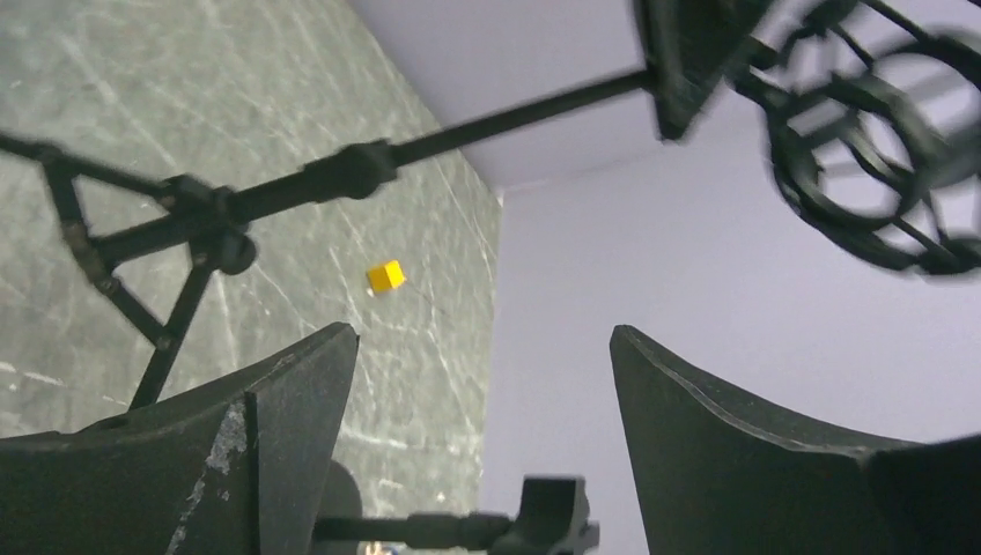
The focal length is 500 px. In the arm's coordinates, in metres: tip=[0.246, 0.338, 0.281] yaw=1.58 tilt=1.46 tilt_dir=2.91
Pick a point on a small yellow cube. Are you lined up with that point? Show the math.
Small yellow cube: pixel (386, 276)
Spot straight below the gripper: (8, 408)
Error right in the picture ≈ 0.258 m
Error up in the picture ≈ 0.177 m
Picture right, in the arm's axes = (cos(yaw), sin(yaw)) = (cos(1.58), sin(1.58)) = (-0.009, 1.000)
Picture up, in the arm's axes = (-sin(yaw), cos(yaw)) = (-1.000, -0.009)
Move = error right × picture right + error up × picture up = 0.258 × (-0.009, 1.000) + 0.177 × (-1.000, -0.009) = (-0.179, 0.256) m
Goal = tip + move = (0.246, 0.338) + (-0.179, 0.256) = (0.067, 0.594) m
Distance to move = √((-0.179)² + 0.256²) = 0.312 m
Lined up (within 0.02 m)? 0.312 ≥ 0.02, so no
